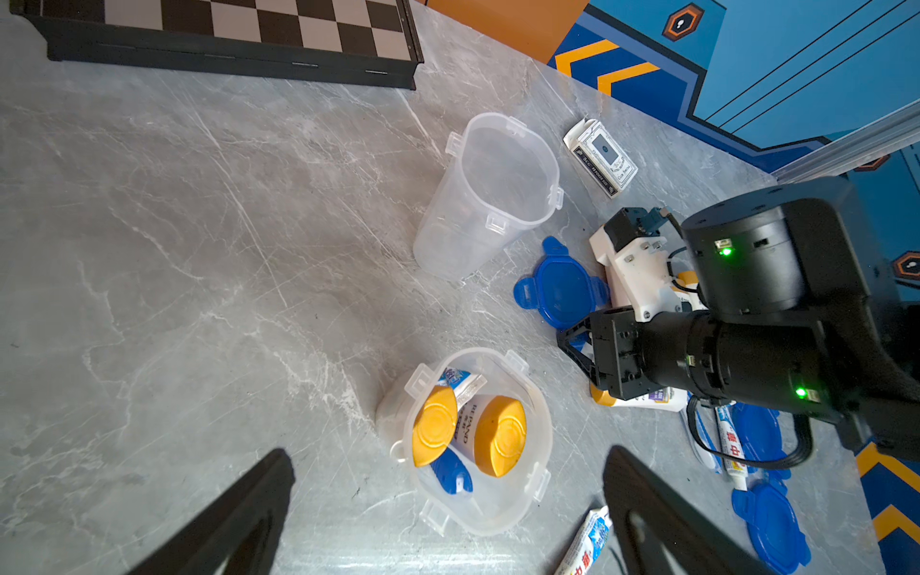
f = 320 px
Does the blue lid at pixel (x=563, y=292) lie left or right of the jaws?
Right
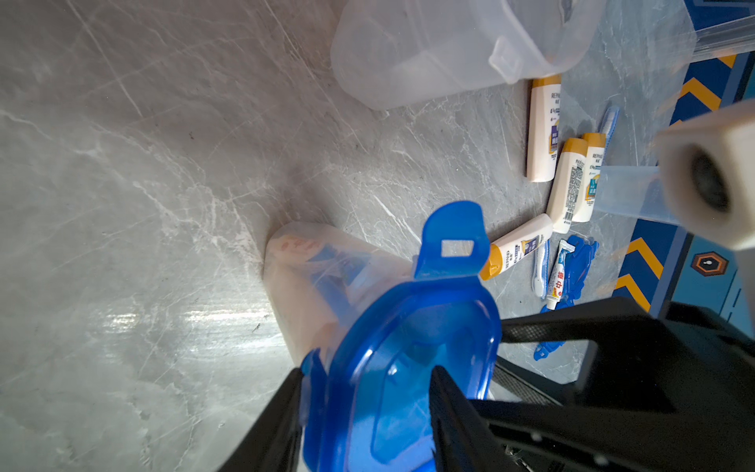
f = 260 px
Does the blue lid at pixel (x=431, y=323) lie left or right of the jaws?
Right
